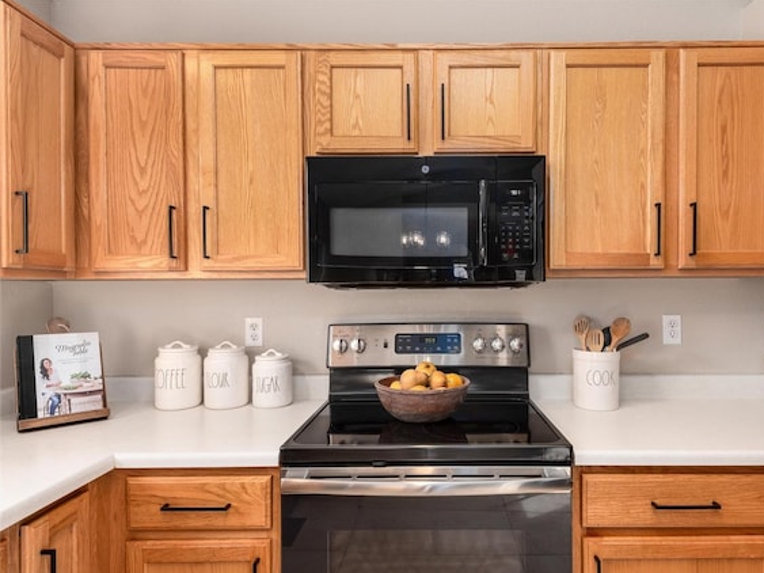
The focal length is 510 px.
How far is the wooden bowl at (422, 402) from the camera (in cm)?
159.0
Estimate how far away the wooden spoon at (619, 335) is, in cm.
186.4
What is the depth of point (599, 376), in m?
1.795
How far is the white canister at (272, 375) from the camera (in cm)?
185.3
